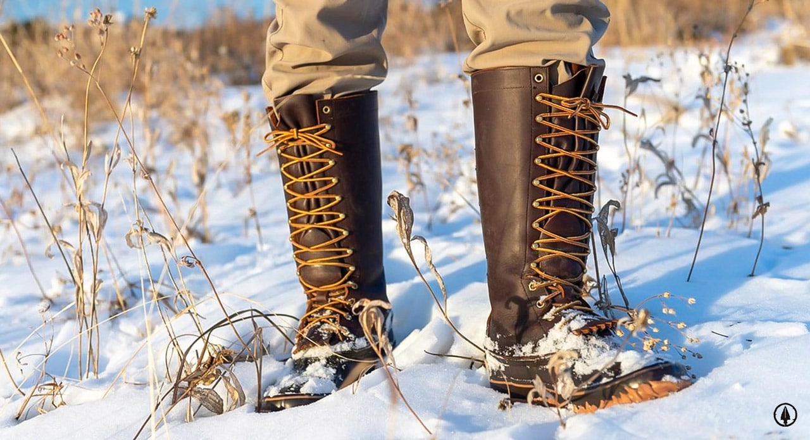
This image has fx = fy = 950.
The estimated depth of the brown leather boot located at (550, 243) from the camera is 1.30 metres.
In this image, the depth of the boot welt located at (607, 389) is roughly 1.20 metres.
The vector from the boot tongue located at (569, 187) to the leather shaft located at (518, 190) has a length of 0.07 metres.
